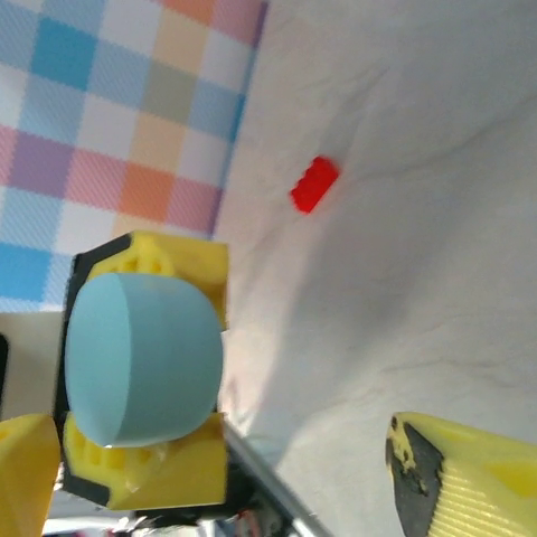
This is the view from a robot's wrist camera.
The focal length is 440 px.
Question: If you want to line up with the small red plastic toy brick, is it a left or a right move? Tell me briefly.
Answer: Pretty sure it's right.

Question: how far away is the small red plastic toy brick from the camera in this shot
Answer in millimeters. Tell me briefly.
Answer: Around 499 millimetres.

